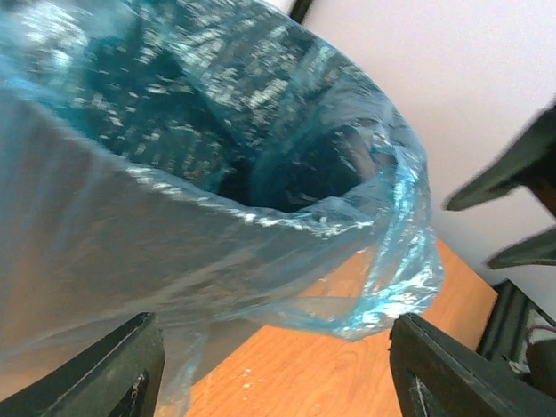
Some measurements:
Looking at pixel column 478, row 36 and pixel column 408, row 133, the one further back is pixel column 478, row 36.
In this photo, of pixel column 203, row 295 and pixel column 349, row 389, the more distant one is pixel column 349, row 389.
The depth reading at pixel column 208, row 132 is 304 mm.
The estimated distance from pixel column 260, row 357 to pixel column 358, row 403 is 126 mm.
